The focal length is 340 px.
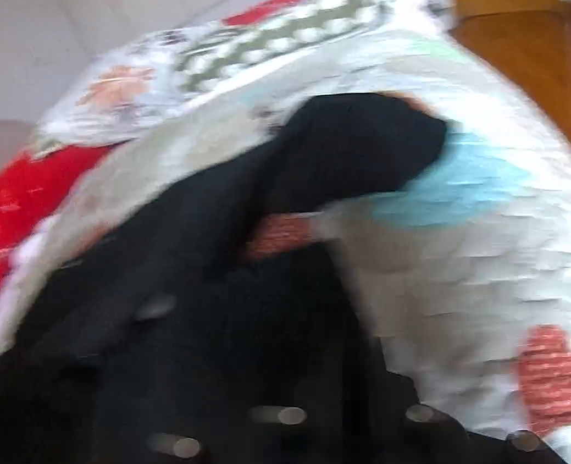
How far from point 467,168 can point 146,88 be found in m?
0.711

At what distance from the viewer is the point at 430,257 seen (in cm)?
14.4

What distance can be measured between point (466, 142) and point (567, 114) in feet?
3.920

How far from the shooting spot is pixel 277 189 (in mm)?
216

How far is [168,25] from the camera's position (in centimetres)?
182.5

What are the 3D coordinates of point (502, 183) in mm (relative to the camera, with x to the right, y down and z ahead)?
(115, -29, 155)

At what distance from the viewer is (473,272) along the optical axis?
0.422ft

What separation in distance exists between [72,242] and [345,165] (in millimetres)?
455

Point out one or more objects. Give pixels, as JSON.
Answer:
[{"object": "pants", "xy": [210, 290]}]

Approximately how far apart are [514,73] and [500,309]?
5.350ft

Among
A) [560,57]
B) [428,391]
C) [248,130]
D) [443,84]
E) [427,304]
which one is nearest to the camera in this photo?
[428,391]

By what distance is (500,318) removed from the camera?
0.111 metres

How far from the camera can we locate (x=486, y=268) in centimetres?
12.7

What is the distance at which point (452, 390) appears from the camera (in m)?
0.102

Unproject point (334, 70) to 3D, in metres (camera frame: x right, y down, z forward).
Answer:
(0.051, -0.195, 0.372)

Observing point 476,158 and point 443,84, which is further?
point 443,84

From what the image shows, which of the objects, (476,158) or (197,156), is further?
(197,156)

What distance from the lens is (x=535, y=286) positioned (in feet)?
0.368
